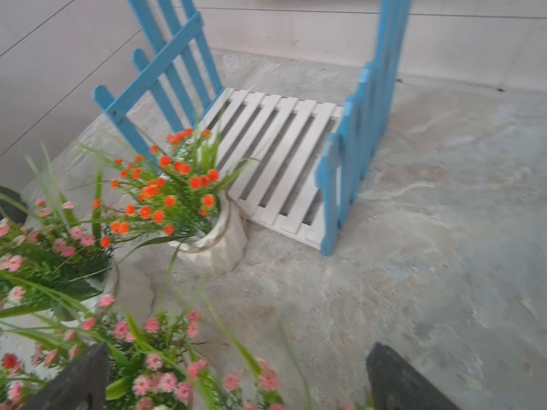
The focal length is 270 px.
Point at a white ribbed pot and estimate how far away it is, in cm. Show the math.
Location: (213, 254)
Endpoints: (197, 272), (239, 212)
Apparent size = √((239 − 197)² + (272 − 212)²) = 73 px
True size ≈ 8.3 cm
Depth = focal length × true size / apparent size = 270 × 8.3 / 73 = 30.7 cm
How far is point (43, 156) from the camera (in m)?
0.678
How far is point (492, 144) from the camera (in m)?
0.336
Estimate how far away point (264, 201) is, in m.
0.383
